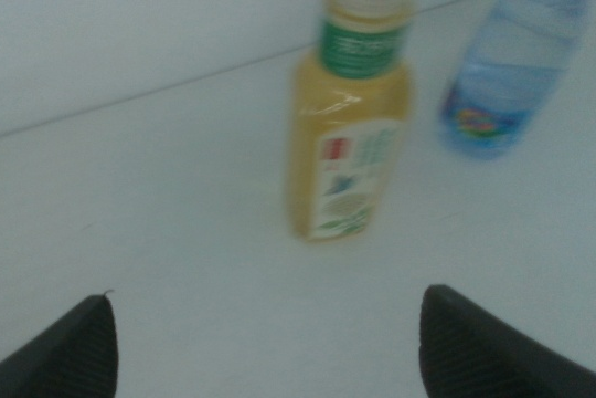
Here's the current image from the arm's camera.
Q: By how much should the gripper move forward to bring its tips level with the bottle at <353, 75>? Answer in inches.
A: About 5.5 in.
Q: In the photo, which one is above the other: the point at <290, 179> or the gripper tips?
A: The point at <290, 179>.
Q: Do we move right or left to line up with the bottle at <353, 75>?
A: Right.
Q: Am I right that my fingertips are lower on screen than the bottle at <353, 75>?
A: Yes.
